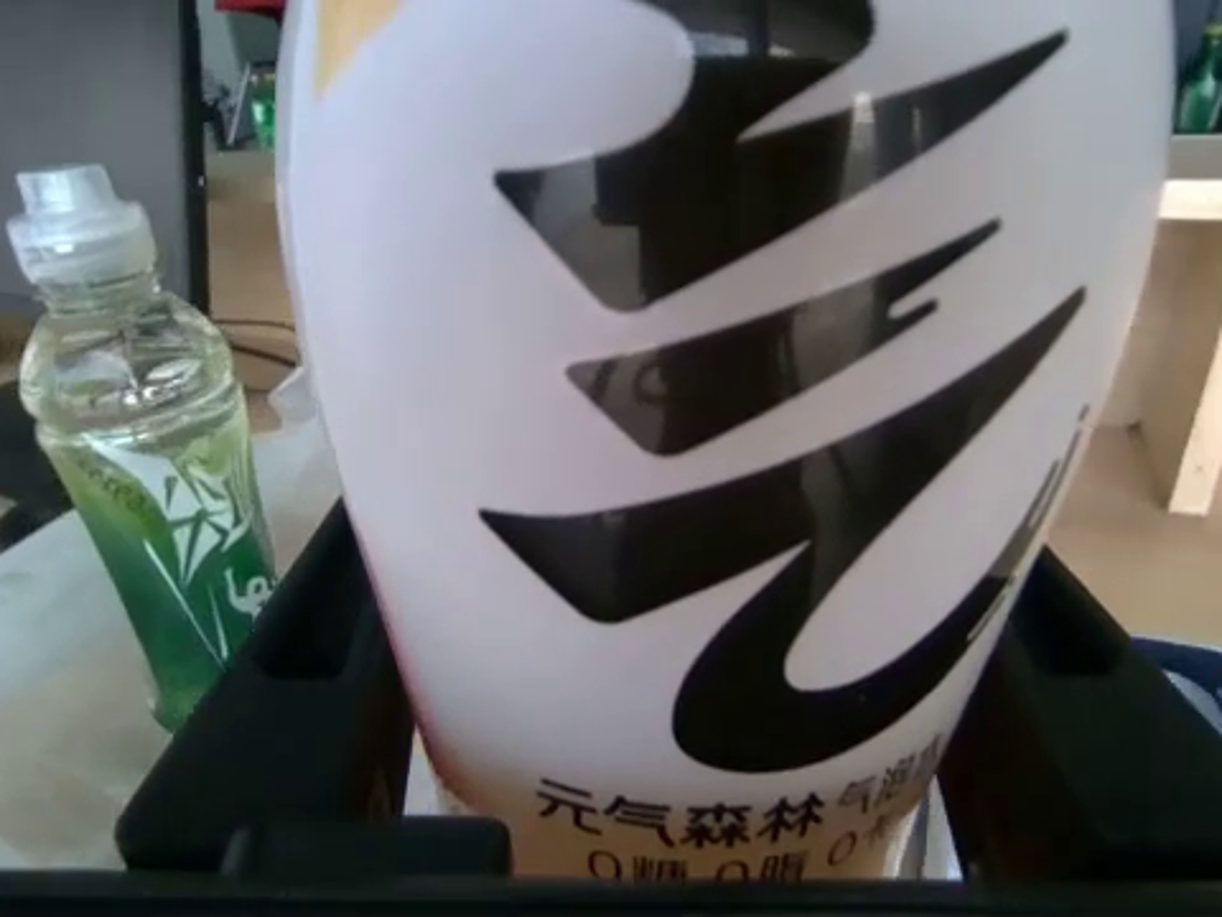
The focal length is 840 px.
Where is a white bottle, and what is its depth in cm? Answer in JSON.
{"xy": [716, 281], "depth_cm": 5.1}
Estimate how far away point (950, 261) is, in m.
0.052
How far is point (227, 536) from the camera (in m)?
0.299
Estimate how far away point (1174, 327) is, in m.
0.441
